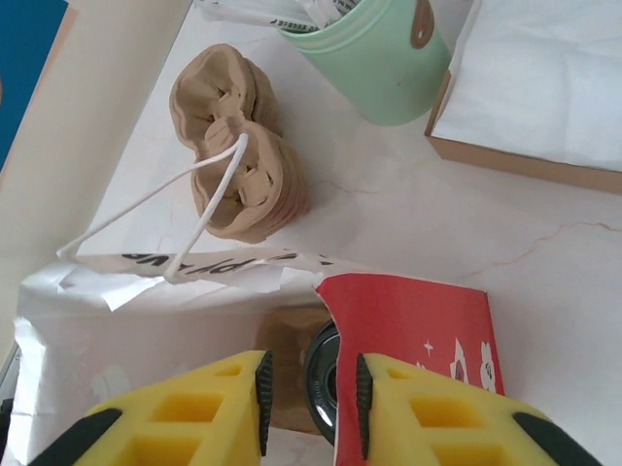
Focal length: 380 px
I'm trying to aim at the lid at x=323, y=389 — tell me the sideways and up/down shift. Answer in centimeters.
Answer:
It needs 0.6 cm right and 12.5 cm down.
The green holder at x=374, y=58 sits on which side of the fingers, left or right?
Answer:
The answer is right.
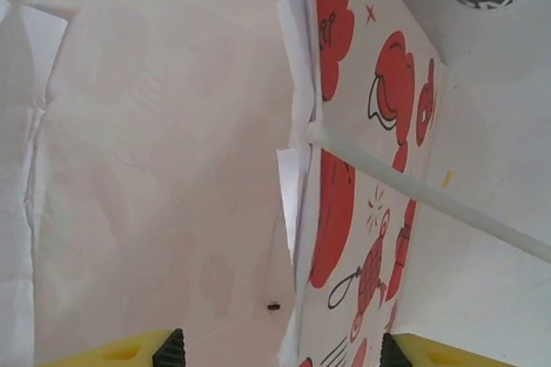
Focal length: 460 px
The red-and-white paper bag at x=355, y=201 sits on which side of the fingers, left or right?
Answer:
The answer is right.
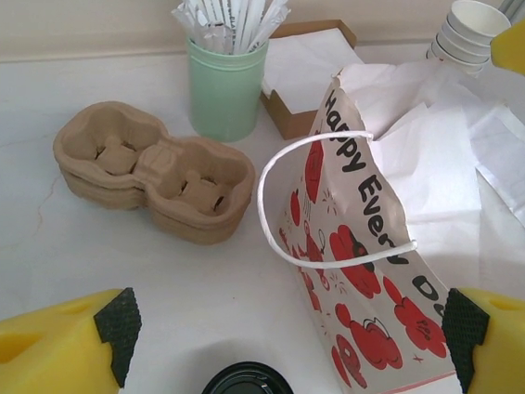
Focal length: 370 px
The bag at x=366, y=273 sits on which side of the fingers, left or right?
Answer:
The answer is right.
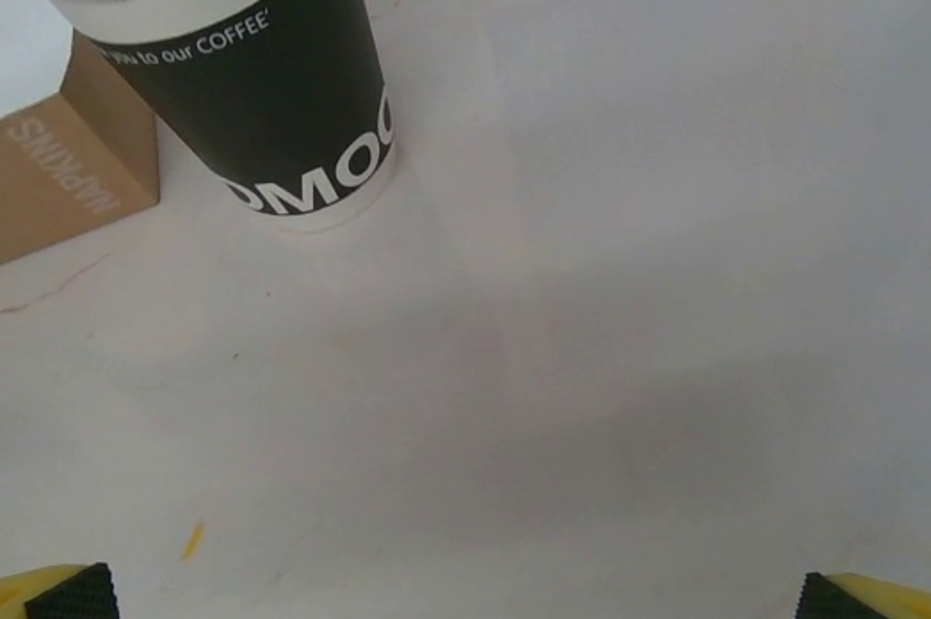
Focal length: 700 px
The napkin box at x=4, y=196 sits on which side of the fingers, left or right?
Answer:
The answer is left.
